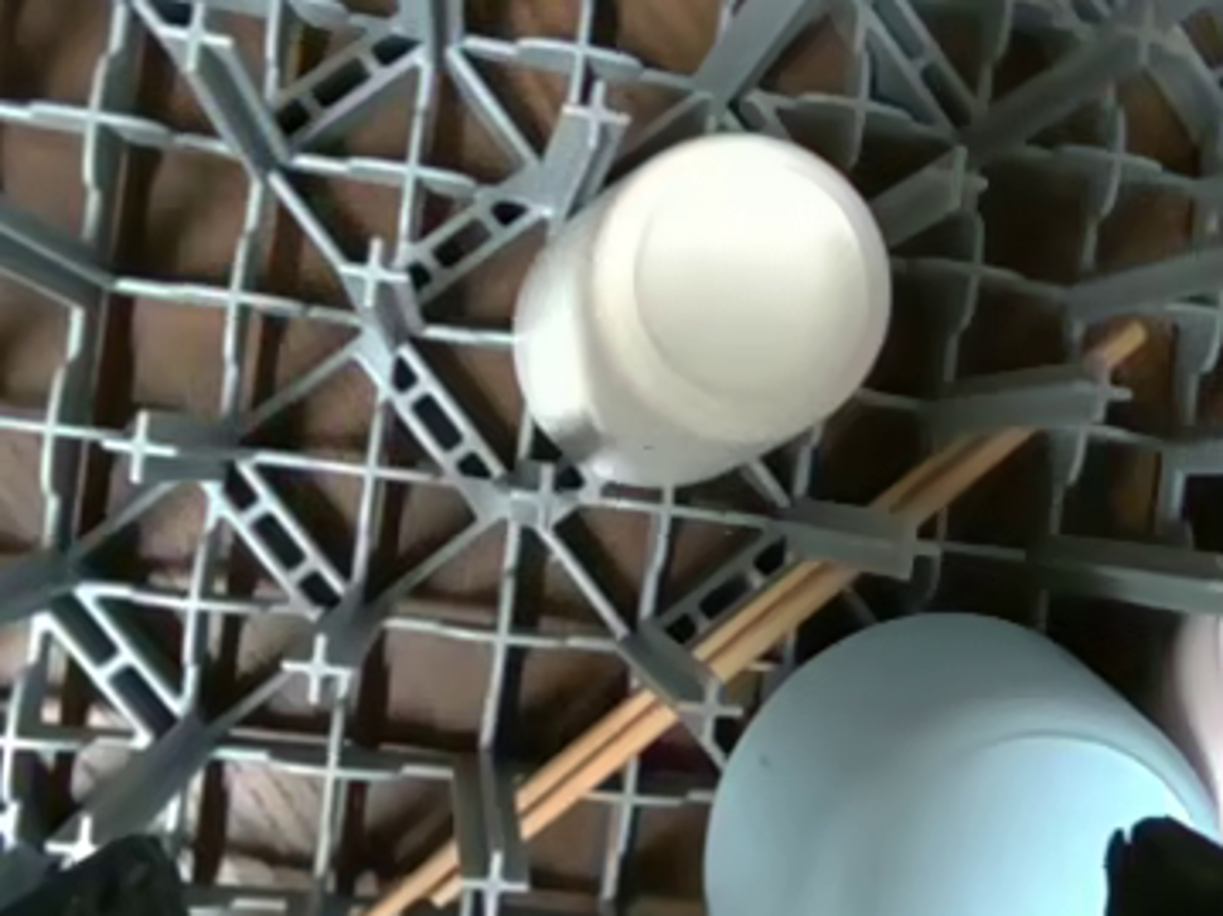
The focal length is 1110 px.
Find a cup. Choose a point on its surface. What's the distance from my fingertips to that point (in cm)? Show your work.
Where the fingertips would meet: pixel (618, 891), depth ≈ 9.5 cm
Cup: pixel (703, 301), depth ≈ 20.2 cm
Ahead = object depth − fingertip depth = 20.2 − 9.5 = 10.7 cm
Right of the fingertips ≈ 1.4 cm
Down from the fingertips ≈ -7.0 cm
Distance = √(ahead² + right² + down²) = √(10.7² + 1.4² + (-7.0)²) = 12.9 cm
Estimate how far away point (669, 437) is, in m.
0.21
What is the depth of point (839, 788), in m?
0.23
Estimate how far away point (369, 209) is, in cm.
28.7
